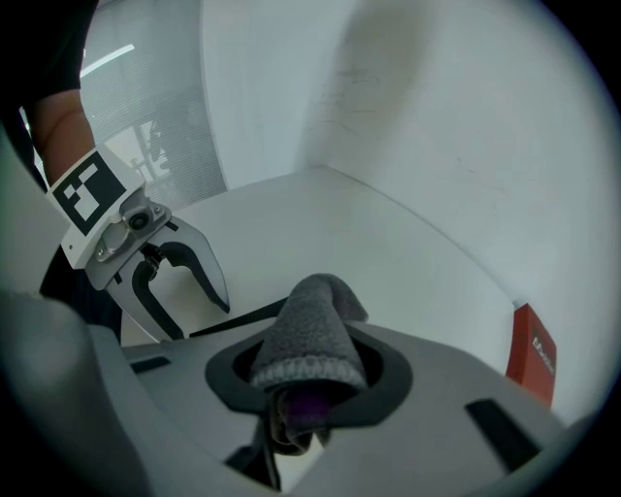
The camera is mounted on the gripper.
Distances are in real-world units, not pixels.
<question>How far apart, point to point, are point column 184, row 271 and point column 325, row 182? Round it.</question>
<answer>Around 0.38 m.</answer>
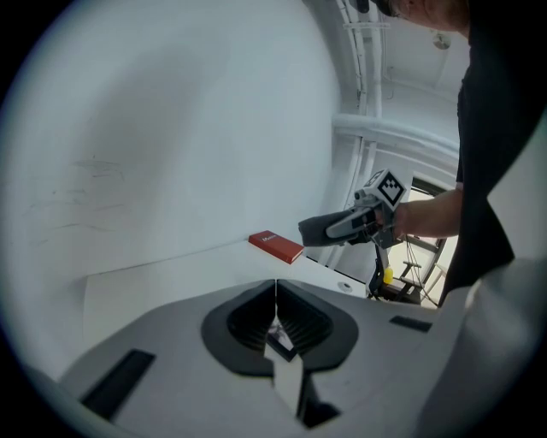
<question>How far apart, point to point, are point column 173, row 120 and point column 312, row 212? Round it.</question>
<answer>Around 1.45 m.</answer>
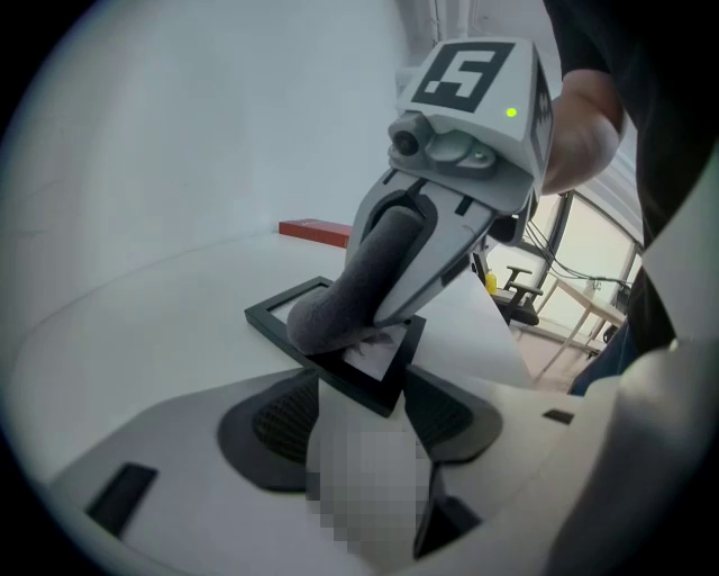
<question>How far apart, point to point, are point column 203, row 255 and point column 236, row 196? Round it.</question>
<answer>Around 0.18 m.</answer>
